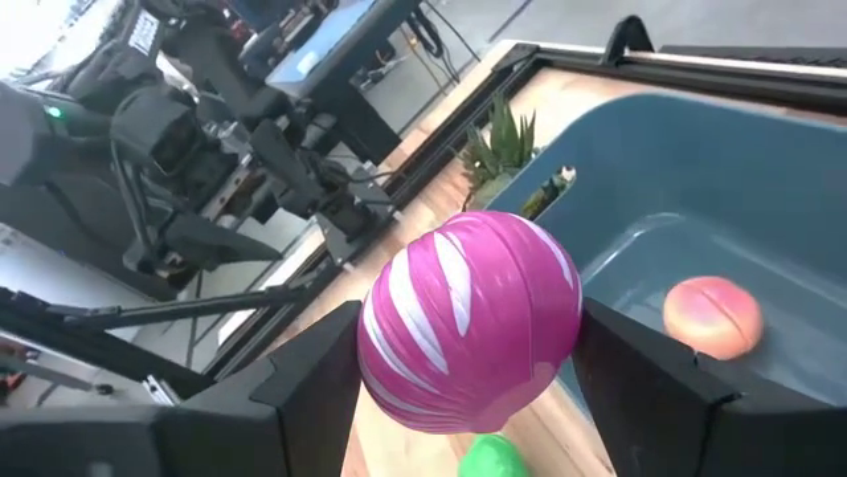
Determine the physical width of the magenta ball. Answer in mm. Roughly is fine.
51 mm
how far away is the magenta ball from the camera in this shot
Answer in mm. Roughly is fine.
80 mm
